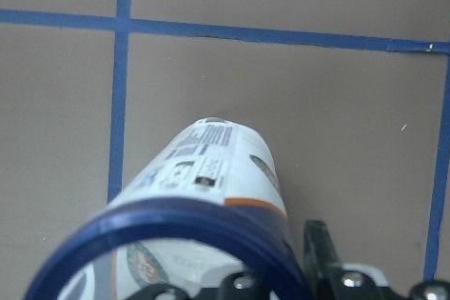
Tell me whether the hand should shift up or down, as the wrist camera sees it, to point at the can. Answer in a sentence.

For the fingers to point right at the can, the wrist-cam view says move up.

Estimate the camera's range to the can. I need it in centimetres. Answer in a sentence.

Measured from the camera, the can is 12.3cm away.

Relative to the hand, does the can fall on the left or right? Answer in a sentence.

For alignment with the can, the direction of travel is left.

